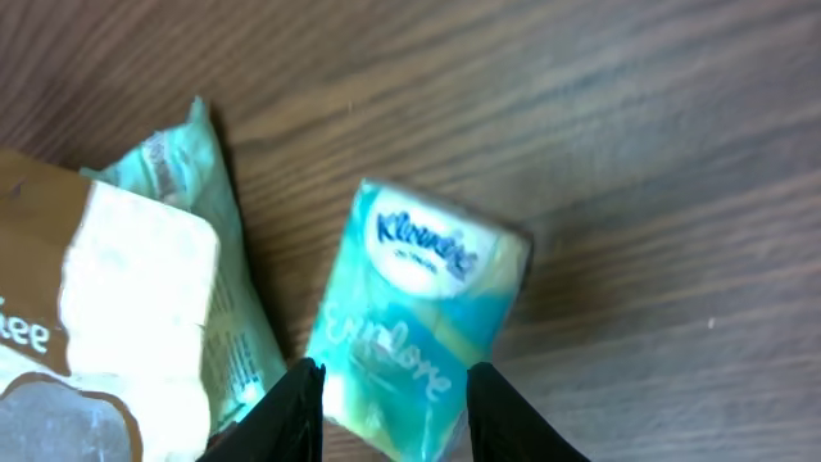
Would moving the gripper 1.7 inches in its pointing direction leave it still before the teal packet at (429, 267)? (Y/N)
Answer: N
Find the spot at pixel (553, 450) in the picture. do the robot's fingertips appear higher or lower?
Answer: higher
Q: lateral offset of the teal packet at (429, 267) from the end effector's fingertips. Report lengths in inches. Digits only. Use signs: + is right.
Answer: 0.2
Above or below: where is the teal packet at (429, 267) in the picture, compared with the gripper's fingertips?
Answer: above
